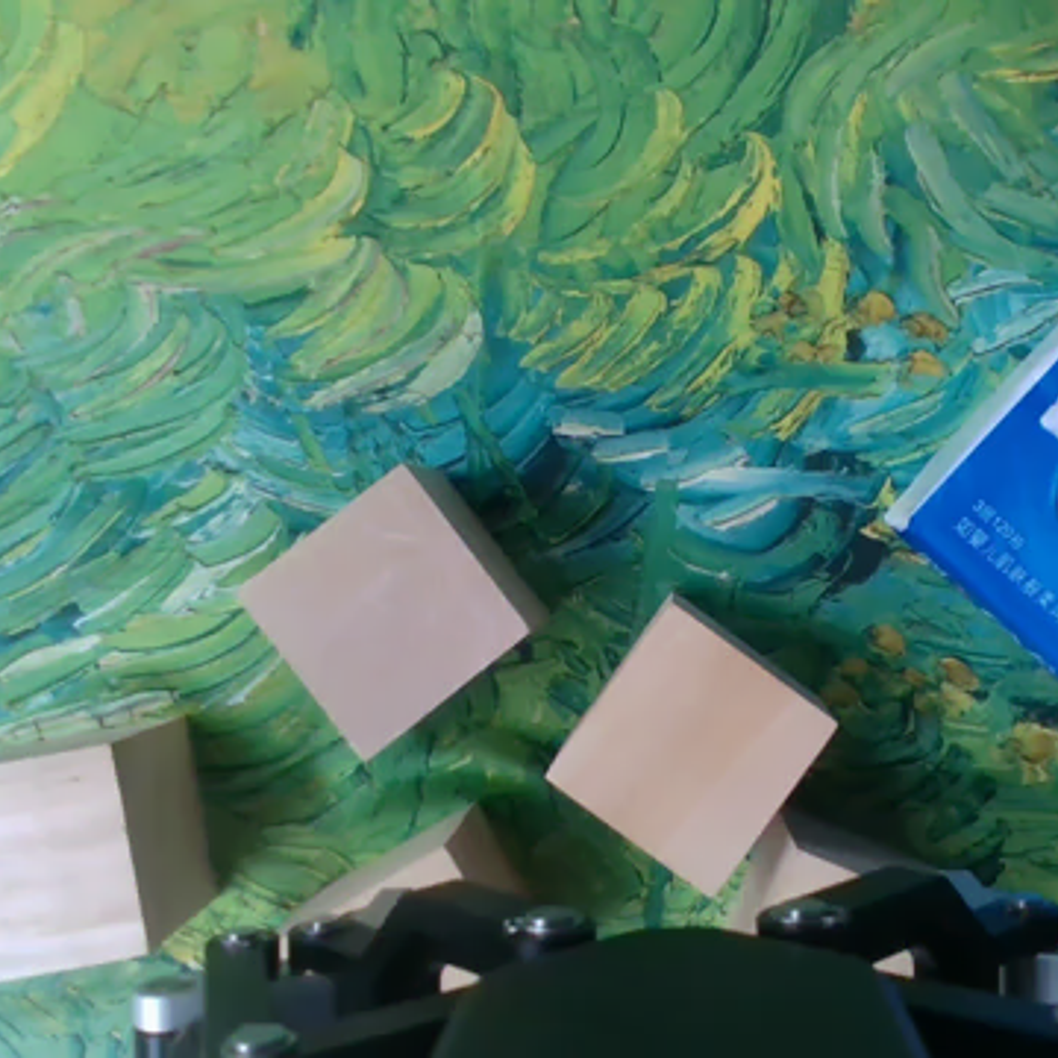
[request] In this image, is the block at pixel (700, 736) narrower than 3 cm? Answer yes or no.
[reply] no
